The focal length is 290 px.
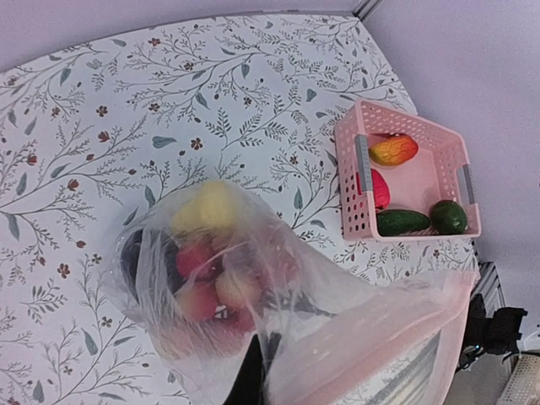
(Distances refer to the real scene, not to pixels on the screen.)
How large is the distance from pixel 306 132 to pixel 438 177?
1.053 feet

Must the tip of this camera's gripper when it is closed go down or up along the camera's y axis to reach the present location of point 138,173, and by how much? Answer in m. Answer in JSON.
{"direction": "up", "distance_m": 0.084}

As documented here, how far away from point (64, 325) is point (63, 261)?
0.077 meters

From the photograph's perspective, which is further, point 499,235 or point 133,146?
point 499,235

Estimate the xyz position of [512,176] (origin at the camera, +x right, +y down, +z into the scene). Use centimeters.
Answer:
(52.7, -4.7, 46.2)

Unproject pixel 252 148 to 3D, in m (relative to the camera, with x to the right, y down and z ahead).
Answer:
(-0.021, -0.070, 0.399)

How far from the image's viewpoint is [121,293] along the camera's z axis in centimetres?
29.4

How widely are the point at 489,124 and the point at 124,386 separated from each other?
0.778m

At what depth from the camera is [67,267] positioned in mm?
277

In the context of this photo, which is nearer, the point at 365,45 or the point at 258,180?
the point at 258,180

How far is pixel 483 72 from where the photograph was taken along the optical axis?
0.437 m

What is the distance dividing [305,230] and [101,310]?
0.937 feet

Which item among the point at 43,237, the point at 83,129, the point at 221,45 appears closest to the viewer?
the point at 43,237

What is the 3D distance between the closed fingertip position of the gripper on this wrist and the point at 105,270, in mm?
278

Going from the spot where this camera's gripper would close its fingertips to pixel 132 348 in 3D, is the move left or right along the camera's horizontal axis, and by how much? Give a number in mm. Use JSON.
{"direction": "left", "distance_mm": 159}

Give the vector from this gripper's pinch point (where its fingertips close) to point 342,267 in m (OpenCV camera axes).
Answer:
(0.111, 0.050, 0.312)

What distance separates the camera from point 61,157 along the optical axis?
301 millimetres

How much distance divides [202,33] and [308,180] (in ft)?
0.987

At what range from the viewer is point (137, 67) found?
14.37 inches

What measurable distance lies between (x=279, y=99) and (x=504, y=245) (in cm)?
63.3

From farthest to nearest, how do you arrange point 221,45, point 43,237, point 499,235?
point 499,235
point 221,45
point 43,237

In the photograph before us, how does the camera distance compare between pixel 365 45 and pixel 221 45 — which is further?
pixel 365 45

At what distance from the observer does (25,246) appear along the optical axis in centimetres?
26.1

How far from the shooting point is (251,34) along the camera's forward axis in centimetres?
45.4

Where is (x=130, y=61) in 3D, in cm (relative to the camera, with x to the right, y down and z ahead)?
(-20.4, -20.5, 36.3)

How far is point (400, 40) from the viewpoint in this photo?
0.576 m

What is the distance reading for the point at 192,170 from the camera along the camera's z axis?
36.2 centimetres
